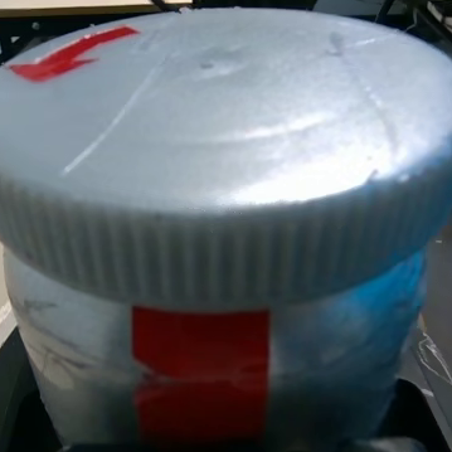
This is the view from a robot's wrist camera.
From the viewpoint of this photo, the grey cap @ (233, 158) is 5.3 centimetres away.
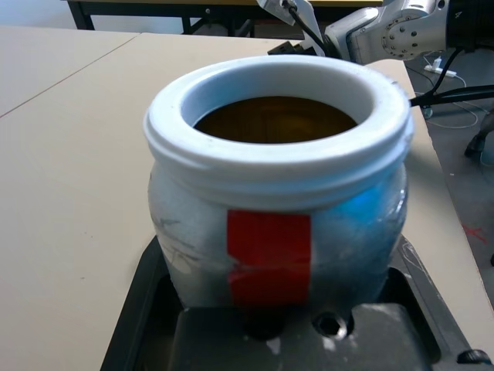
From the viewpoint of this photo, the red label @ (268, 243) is 5.9 centimetres away.
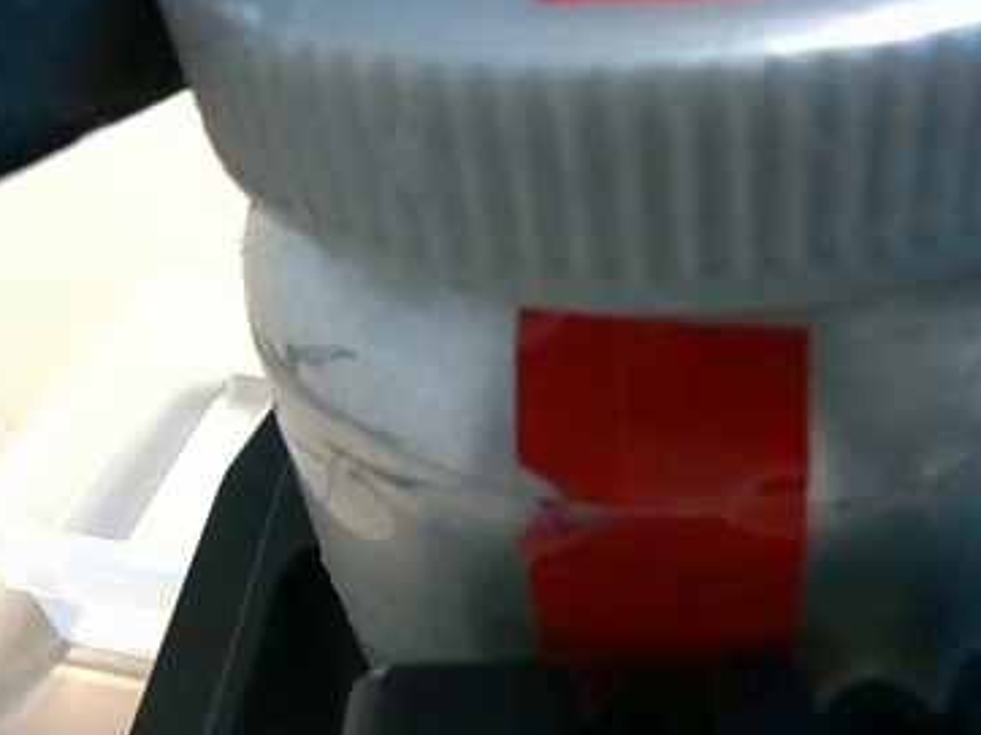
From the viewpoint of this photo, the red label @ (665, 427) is 5.8 centimetres away.
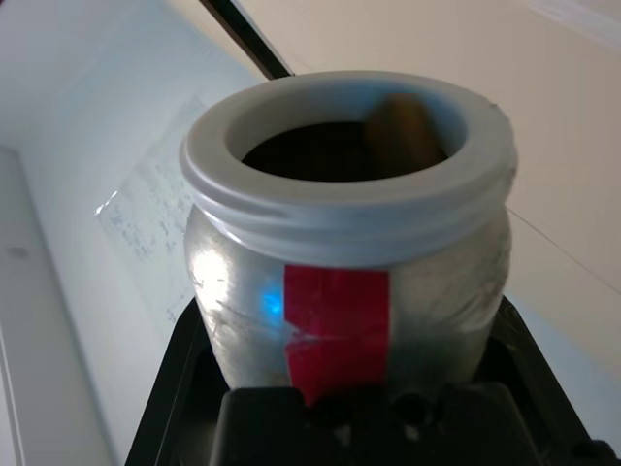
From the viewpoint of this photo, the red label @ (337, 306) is 6.0 centimetres away.
